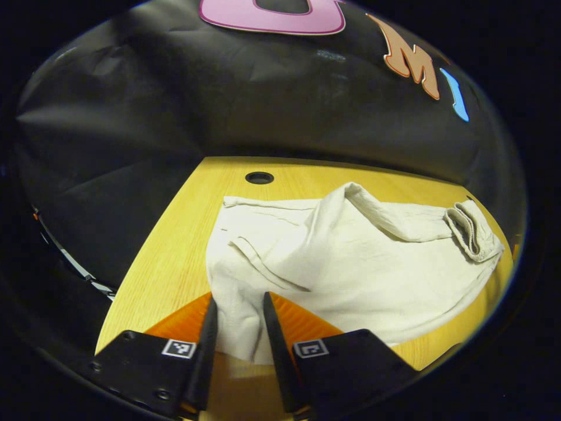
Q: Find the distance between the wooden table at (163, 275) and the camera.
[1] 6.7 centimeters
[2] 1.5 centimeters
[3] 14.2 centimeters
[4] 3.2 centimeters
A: [3] 14.2 centimeters
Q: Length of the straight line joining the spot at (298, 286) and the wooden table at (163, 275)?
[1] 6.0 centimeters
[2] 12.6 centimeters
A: [2] 12.6 centimeters
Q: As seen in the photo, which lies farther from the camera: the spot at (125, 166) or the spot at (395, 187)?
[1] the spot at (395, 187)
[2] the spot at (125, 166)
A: [1] the spot at (395, 187)
